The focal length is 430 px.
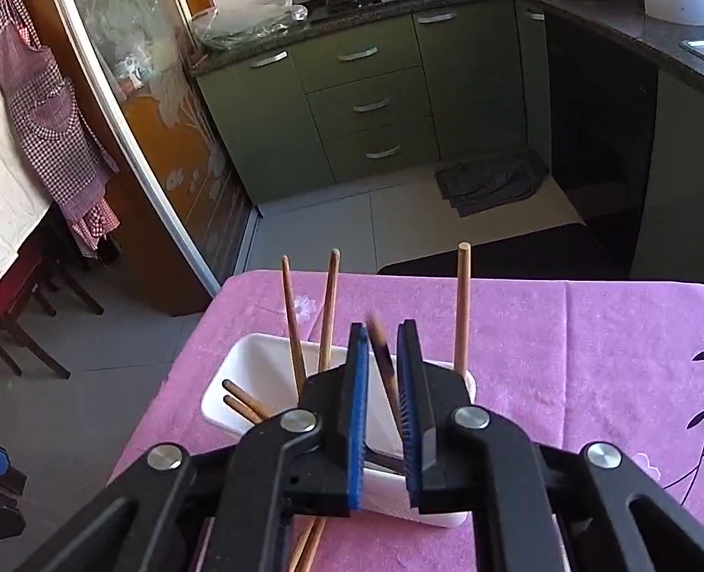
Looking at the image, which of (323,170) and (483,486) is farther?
(323,170)

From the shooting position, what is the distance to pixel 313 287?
506 millimetres

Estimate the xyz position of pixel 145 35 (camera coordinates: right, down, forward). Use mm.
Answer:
(-733, -835, 1160)

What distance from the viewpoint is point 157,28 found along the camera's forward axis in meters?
1.233

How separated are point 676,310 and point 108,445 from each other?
162.6 centimetres

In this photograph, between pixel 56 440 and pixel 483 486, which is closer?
pixel 483 486

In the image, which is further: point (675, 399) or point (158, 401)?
point (158, 401)

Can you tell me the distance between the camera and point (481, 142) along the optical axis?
1.698 meters

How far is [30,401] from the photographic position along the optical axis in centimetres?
152.6

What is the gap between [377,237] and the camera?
1666mm

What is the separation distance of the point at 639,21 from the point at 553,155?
730mm

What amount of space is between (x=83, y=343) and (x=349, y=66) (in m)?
1.686

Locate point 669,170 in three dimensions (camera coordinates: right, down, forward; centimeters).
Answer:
(67.0, -22.5, 69.4)

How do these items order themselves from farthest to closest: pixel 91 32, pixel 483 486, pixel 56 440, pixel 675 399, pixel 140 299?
pixel 140 299 → pixel 56 440 → pixel 91 32 → pixel 675 399 → pixel 483 486

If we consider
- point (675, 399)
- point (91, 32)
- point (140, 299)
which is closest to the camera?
point (675, 399)

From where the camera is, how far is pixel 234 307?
519mm

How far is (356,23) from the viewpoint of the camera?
1320 millimetres

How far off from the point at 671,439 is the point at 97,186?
1416 mm

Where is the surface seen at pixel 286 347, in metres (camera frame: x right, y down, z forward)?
(-0.039, 0.037, 0.249)

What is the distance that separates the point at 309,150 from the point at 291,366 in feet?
5.227

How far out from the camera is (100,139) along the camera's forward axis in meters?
1.060

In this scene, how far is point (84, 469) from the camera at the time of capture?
123.1 cm

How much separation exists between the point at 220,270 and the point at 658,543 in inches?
62.84
